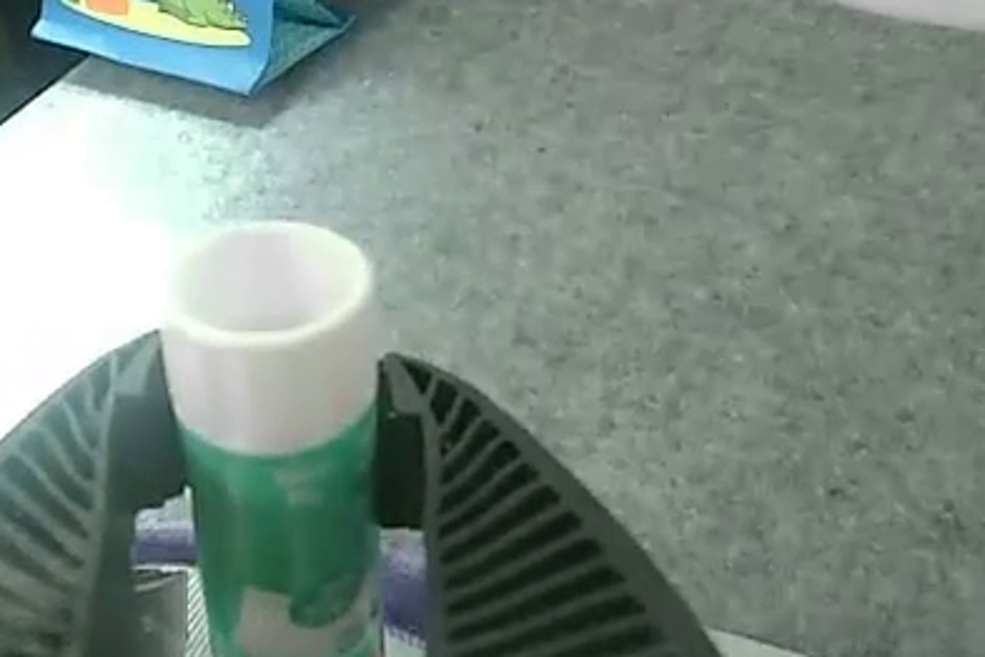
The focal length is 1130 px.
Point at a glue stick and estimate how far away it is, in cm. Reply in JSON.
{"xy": [279, 638], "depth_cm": 13.0}
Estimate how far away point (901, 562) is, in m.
0.310
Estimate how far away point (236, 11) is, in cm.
59.7
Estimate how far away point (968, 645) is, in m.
0.290
